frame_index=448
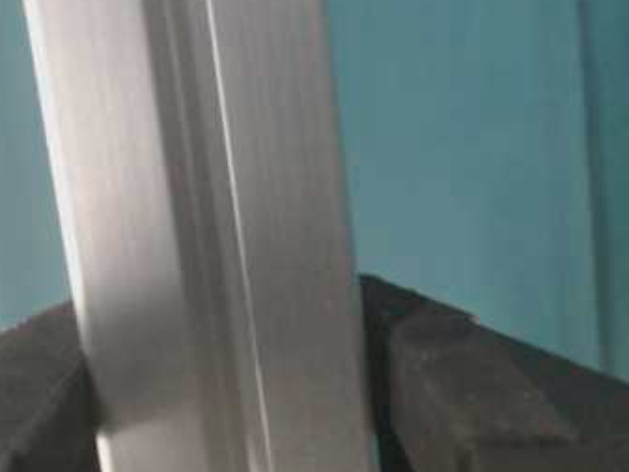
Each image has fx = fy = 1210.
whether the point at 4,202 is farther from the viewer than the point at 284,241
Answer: Yes
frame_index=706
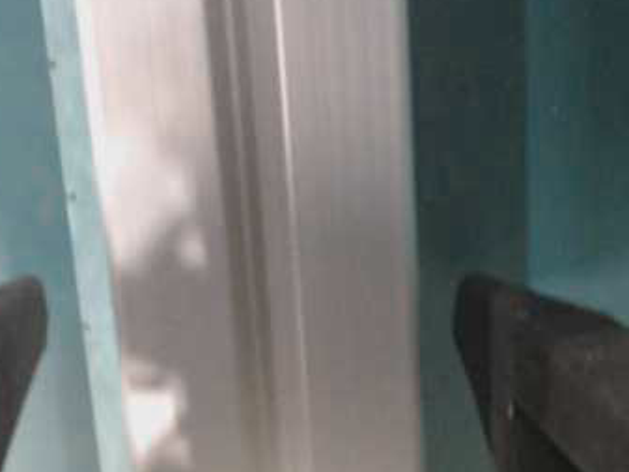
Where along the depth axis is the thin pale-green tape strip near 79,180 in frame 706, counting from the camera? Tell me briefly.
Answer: I'd estimate 16.8 cm.
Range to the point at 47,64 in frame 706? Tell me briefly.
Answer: The depth is 16.3 cm.
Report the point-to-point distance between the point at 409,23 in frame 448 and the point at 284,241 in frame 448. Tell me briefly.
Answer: approx 40.6 cm
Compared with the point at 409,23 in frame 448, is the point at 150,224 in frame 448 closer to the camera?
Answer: Yes
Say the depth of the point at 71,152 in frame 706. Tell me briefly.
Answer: Maybe 16.7 cm.
